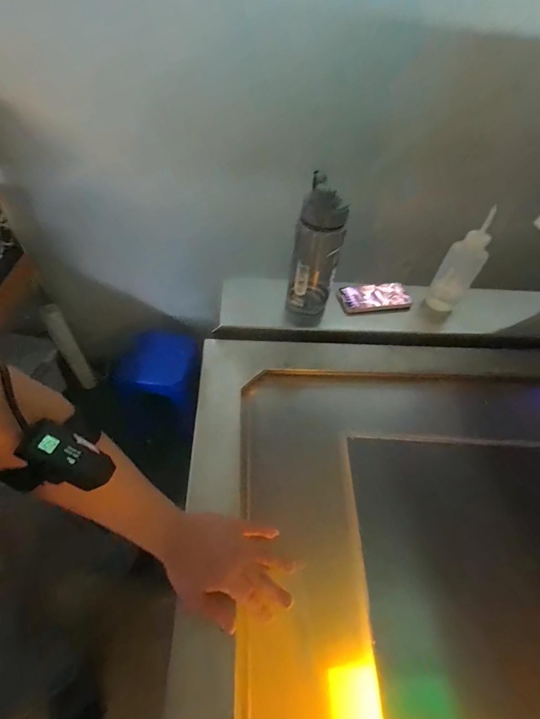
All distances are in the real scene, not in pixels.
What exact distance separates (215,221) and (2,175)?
77.7cm

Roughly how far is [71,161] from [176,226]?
440mm

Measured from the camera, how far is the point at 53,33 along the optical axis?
81.7 centimetres

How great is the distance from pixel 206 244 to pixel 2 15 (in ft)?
3.019

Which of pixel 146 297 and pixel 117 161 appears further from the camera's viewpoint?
pixel 146 297

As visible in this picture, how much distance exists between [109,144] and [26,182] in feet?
1.035

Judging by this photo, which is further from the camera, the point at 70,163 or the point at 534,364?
the point at 70,163

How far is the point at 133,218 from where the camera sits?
1.416 metres

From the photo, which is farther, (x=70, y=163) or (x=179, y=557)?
(x=70, y=163)

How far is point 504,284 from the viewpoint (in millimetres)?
851

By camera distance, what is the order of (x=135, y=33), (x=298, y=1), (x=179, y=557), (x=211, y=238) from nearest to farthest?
(x=179, y=557) < (x=135, y=33) < (x=298, y=1) < (x=211, y=238)

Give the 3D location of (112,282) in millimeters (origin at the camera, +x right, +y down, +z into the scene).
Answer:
(-745, -363, 1572)

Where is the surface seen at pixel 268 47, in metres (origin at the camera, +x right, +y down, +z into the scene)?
(-0.006, -1.109, 1.180)

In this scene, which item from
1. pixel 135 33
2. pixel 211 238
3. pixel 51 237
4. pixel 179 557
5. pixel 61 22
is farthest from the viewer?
pixel 211 238

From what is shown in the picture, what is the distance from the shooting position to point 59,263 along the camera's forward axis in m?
1.426

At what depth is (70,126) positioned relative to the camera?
105.5 cm

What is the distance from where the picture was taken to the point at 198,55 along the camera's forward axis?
107.1 centimetres

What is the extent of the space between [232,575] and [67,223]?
145.1 centimetres

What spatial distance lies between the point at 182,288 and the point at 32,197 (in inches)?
26.44

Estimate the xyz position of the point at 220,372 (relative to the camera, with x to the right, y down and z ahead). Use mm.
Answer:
(-92, 23, 613)

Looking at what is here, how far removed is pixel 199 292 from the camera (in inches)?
67.51

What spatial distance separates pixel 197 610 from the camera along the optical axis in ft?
1.244

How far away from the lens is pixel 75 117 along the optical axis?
3.402 feet
